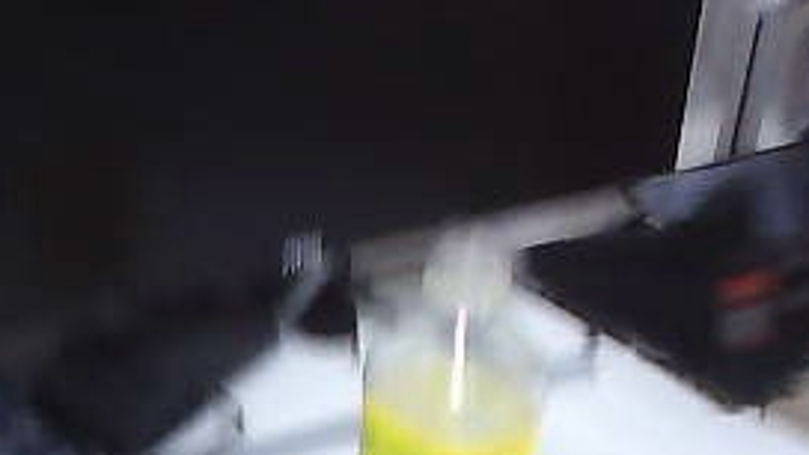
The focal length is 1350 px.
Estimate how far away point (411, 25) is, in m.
0.653
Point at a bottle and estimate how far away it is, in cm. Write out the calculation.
Pixel: (453, 370)
Edge pixels: (363, 428), (532, 439)
Span in the image = sqrt((532 - 363)^2 + (439 - 428)^2) = 169 px
True span ≈ 6.3 cm
Distance = focal length * true span / span in the image = 1350 * 6.3 / 169 = 50.3 cm
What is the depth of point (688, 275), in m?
0.381
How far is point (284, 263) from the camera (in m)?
0.670
